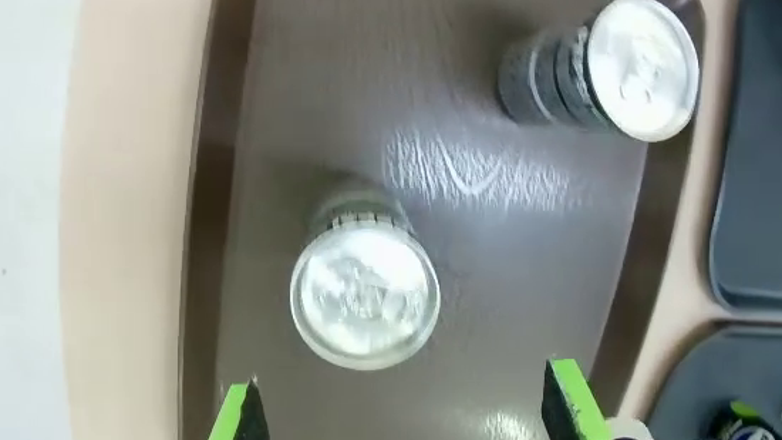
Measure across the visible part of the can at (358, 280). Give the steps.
True size: about 5.1 cm
Edge pixels: (291, 314), (422, 248)
Apparent size = sqrt((422 - 291)^2 + (314 - 248)^2) = 147 px
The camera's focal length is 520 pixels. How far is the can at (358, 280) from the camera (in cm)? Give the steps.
Depth = focal length * true size / apparent size = 520 * 5.1 / 147 = 18.0 cm
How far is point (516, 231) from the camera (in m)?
0.299
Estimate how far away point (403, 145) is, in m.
0.282
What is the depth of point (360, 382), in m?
0.316
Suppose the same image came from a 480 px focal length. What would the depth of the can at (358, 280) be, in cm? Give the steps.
Depth = focal length * true size / apparent size = 480 * 5.1 / 147 = 16.7 cm
